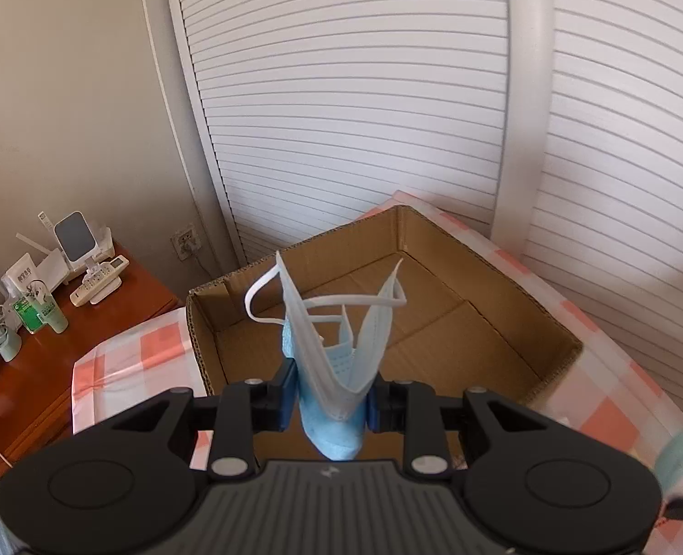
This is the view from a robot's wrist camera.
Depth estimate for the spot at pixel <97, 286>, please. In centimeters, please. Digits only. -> 50.4
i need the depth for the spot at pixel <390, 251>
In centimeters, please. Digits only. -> 40.6
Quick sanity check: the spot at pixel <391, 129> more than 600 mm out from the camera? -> no
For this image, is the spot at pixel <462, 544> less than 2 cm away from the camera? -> no
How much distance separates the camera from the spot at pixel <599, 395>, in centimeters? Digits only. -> 25.1
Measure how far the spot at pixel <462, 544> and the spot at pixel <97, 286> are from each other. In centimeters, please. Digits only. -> 65.7
